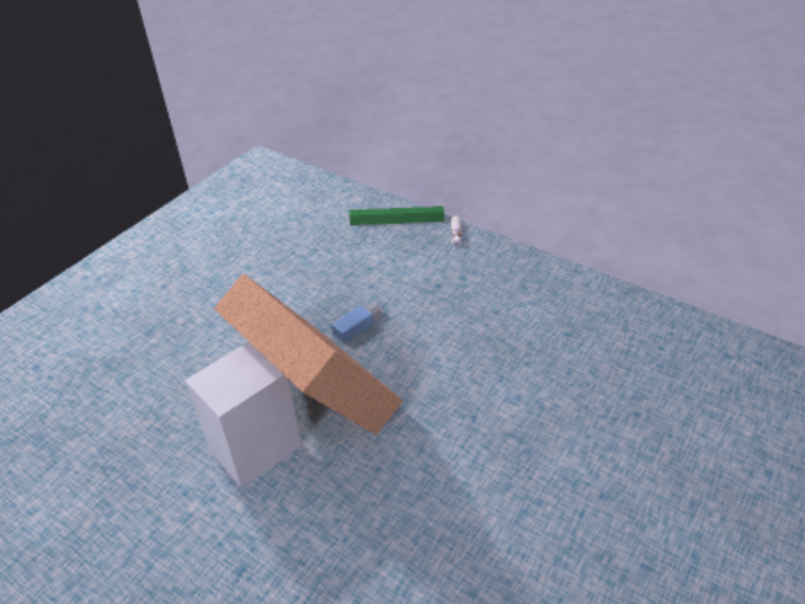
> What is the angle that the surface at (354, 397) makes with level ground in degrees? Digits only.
90
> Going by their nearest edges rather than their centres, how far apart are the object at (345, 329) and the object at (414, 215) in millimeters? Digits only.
139
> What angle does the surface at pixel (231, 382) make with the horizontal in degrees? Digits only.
0
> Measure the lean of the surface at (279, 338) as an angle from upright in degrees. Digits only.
61
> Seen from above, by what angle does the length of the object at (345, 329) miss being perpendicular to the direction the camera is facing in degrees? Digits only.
44
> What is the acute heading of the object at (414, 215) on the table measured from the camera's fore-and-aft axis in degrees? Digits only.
89
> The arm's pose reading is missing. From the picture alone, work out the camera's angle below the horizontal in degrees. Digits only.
43
